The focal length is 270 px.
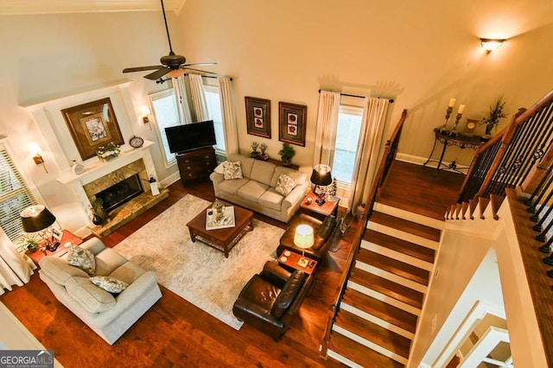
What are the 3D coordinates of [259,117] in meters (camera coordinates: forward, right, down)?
(6.37, -0.39, -1.54)

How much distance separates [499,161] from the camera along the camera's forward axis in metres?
2.49

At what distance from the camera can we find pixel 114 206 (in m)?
6.12

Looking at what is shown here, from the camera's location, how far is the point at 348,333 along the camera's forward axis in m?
3.65

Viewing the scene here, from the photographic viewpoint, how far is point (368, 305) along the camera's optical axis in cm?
363

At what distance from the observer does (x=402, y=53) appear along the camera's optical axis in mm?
4406

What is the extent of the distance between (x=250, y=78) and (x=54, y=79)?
11.5ft

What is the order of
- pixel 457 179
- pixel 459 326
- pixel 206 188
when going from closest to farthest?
pixel 459 326, pixel 457 179, pixel 206 188

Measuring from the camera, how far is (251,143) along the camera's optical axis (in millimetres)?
6891

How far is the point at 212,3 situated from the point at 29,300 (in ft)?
20.9

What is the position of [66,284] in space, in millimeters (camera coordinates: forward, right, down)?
(3559, -2731, 1312)

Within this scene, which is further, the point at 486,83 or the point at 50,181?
the point at 50,181

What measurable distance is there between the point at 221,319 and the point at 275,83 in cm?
459

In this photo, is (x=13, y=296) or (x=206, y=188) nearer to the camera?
(x=13, y=296)

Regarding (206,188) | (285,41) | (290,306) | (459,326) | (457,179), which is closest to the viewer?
(459,326)

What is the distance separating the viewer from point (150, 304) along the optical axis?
4285mm

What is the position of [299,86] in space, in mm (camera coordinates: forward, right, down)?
(5570, 467, -1983)

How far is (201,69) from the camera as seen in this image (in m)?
6.59

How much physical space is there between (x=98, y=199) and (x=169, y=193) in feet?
5.34

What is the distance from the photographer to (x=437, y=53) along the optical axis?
4164 mm

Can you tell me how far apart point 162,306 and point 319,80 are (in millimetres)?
4856

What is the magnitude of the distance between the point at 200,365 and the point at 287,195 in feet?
11.0
